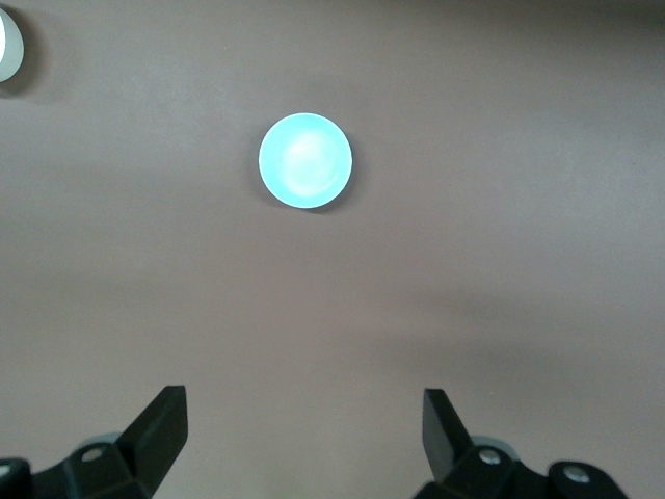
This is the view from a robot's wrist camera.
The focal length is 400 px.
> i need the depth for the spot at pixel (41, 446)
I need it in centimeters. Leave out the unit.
62.3
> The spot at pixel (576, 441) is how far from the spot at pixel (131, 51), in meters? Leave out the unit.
0.850
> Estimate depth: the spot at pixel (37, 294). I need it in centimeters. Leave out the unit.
58.7
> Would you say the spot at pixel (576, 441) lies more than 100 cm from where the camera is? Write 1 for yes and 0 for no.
0
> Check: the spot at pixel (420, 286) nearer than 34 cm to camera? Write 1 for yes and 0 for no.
0
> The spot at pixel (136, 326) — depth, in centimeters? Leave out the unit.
59.1
